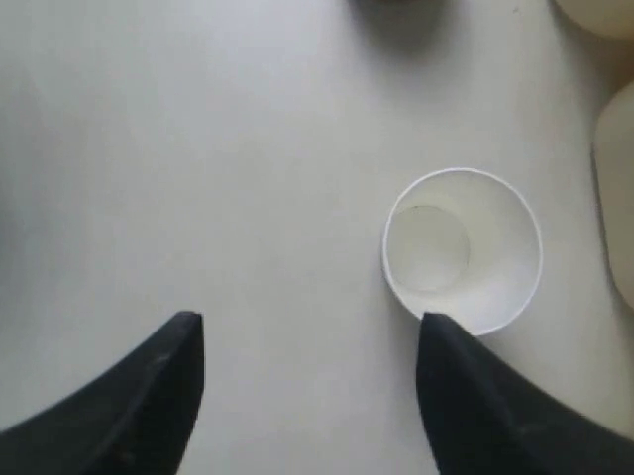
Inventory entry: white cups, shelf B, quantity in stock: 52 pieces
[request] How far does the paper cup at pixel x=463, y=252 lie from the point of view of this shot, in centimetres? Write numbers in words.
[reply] Thirty centimetres.
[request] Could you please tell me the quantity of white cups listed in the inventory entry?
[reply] The inventory entry lists 52 pieces.
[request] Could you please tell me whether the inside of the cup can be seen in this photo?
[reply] Yes, the inside of the cup can be seen.
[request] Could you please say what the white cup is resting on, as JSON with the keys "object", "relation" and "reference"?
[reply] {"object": "white cup", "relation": "on", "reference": "pale grey surface"}
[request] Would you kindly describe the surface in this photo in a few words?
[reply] A plain, pale grey surface
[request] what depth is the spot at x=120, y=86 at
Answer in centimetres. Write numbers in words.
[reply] Thirty-two centimetres.
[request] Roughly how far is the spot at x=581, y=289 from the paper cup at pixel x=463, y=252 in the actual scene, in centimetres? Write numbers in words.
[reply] Seven centimetres.
